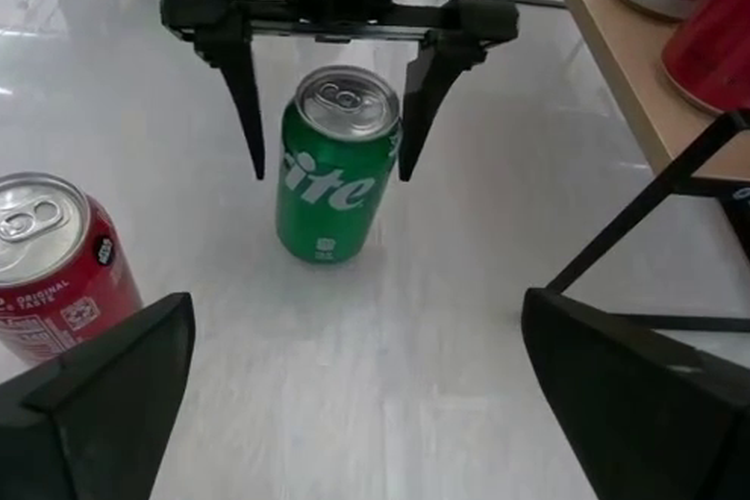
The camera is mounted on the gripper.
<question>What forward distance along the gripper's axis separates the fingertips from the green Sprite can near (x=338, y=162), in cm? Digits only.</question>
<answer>15.7</answer>
